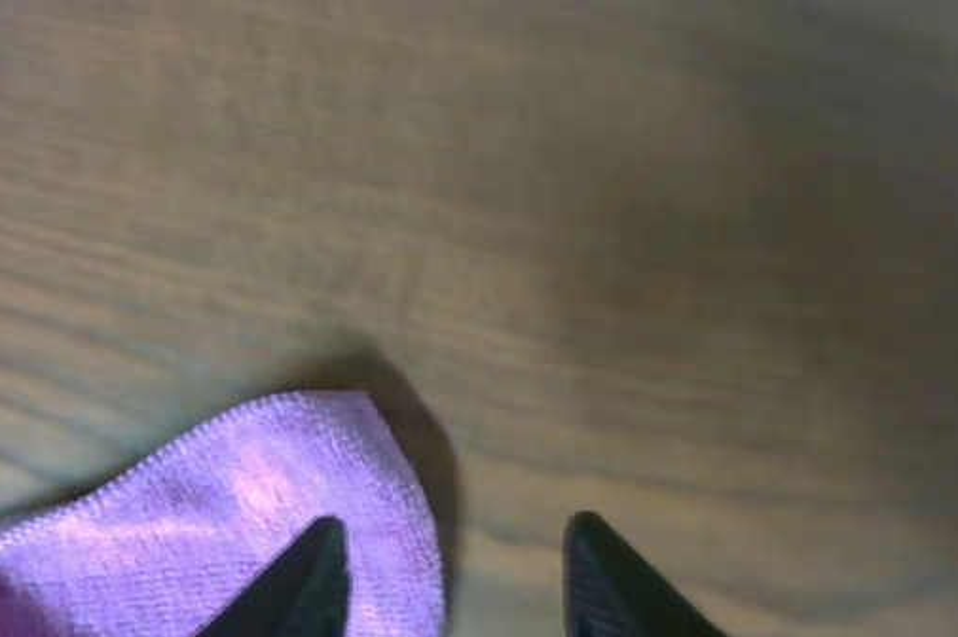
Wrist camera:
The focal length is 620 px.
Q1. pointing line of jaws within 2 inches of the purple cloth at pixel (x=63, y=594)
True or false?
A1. False

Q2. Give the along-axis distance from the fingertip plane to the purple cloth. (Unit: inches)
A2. 2.8 inches

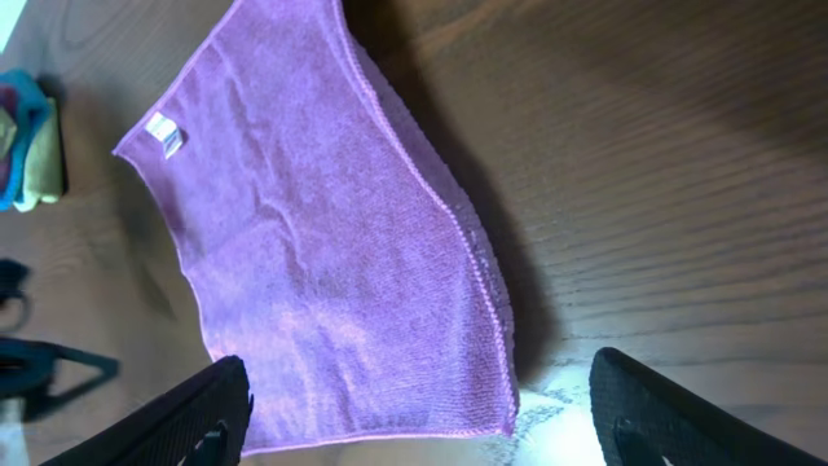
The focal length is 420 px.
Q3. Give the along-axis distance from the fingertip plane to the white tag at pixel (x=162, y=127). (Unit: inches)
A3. 11.2 inches

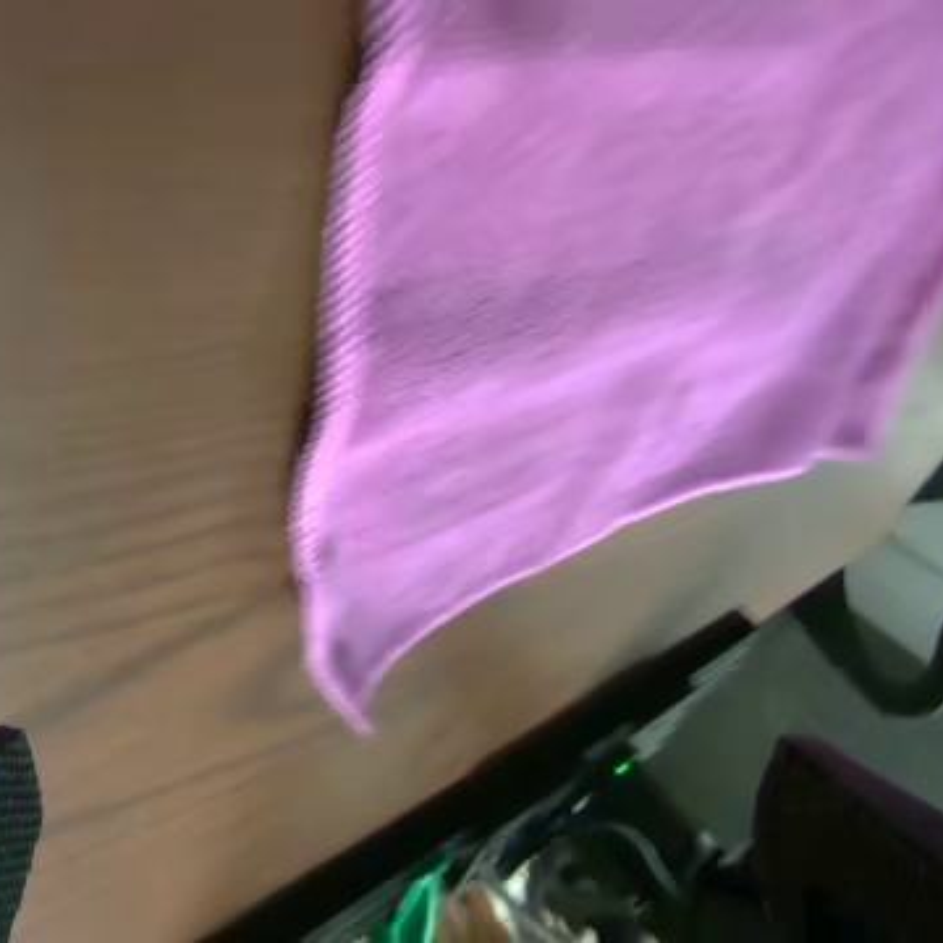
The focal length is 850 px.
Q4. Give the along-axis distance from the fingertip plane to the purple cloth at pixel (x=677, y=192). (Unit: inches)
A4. 5.4 inches

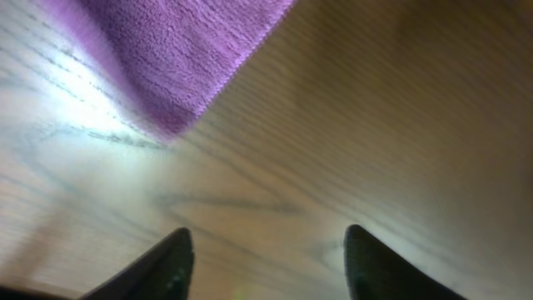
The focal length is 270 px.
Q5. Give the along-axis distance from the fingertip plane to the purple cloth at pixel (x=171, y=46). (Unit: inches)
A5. 3.4 inches

